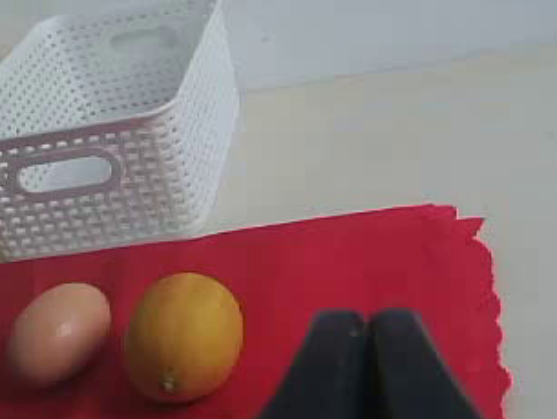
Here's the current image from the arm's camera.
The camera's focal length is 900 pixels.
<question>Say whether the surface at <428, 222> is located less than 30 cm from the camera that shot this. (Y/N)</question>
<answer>N</answer>
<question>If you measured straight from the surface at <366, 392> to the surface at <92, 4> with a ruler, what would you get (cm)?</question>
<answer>64.0 cm</answer>
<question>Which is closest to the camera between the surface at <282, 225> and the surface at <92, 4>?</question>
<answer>the surface at <282, 225></answer>
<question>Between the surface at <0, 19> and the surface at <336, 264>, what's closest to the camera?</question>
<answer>the surface at <336, 264></answer>
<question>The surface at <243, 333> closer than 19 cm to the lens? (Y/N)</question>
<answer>N</answer>
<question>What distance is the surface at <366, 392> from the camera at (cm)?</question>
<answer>9.9 cm</answer>
